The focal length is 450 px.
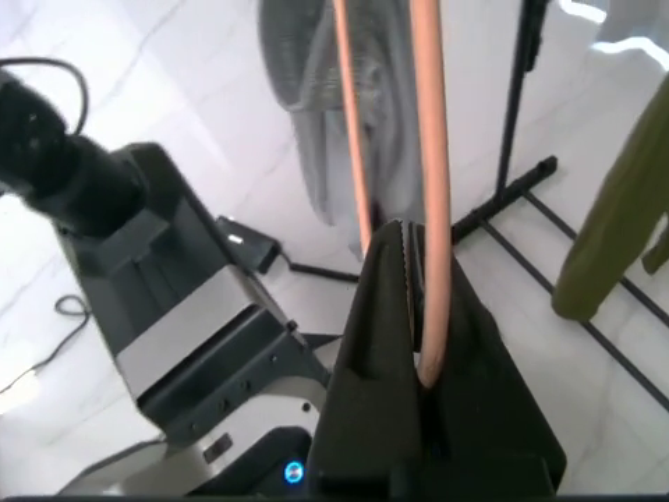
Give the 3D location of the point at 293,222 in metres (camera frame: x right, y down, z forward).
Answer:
(-0.111, -0.082, 1.280)

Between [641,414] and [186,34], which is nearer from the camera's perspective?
[641,414]

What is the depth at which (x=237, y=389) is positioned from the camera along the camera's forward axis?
16.12 inches

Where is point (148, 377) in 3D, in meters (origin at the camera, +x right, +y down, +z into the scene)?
(-0.164, 0.112, 0.411)

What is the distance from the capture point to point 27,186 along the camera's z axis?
39.8 centimetres

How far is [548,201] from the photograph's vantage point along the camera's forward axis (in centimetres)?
114.9

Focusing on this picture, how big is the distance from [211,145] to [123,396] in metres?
0.78

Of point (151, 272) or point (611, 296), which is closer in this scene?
point (151, 272)

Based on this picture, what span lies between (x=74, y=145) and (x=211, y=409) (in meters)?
0.27

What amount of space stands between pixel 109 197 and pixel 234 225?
0.83 meters

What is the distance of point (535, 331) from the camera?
1.01m

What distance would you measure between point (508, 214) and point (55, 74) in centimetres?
172.2

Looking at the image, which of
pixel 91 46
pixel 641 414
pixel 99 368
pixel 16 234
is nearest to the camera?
pixel 641 414

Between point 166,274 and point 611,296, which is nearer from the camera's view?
point 166,274

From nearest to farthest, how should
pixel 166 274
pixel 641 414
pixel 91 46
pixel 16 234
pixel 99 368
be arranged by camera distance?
pixel 166 274 → pixel 641 414 → pixel 99 368 → pixel 16 234 → pixel 91 46

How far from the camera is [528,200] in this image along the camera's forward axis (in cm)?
115.3

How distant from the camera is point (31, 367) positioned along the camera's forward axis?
1.24m

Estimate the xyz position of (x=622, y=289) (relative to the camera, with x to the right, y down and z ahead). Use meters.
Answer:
(0.682, 0.090, 1.004)

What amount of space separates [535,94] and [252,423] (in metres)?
1.31

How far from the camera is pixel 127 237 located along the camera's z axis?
1.548 feet

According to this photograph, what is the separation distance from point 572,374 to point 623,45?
1046 mm

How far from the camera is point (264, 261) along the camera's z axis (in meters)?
1.22

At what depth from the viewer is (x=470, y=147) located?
4.192 feet
